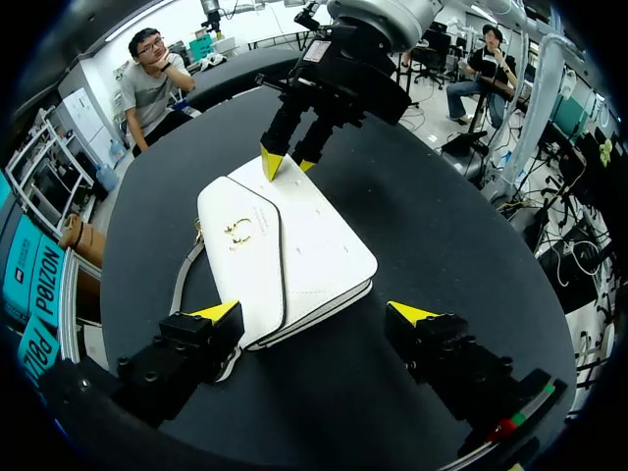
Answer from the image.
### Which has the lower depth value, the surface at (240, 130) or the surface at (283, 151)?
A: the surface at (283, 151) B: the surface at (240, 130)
A: the surface at (283, 151)

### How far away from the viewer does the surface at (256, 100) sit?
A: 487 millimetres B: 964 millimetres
A: 487 millimetres

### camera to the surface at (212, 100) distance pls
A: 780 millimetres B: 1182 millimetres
A: 780 millimetres

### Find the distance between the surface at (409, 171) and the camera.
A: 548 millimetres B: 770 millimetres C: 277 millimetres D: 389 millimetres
C: 277 millimetres

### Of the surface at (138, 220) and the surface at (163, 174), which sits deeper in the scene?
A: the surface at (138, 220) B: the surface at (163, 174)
B: the surface at (163, 174)

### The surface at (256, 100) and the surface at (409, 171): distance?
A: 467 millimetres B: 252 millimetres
A: 467 millimetres

